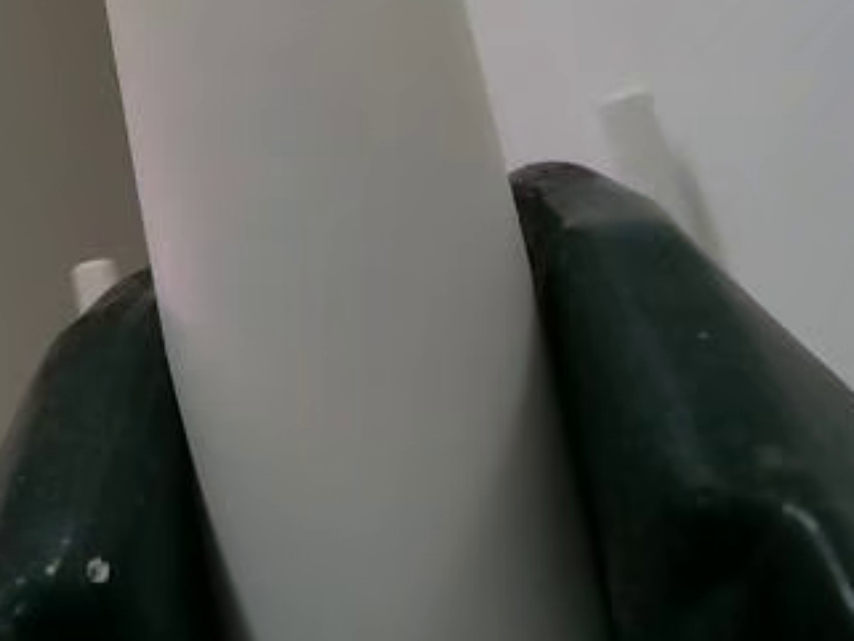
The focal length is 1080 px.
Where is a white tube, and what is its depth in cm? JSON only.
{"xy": [339, 259], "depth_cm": 6.8}
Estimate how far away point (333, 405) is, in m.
0.067
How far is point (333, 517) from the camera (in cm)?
6.7
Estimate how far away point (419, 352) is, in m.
0.067
